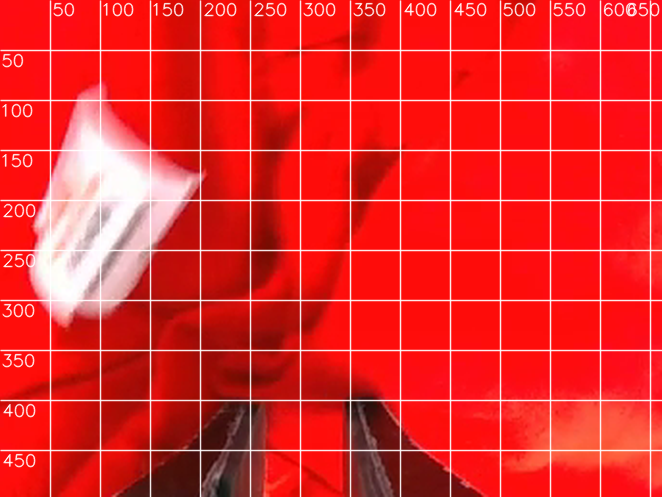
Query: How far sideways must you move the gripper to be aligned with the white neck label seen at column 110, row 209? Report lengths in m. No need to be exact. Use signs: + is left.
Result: +0.03
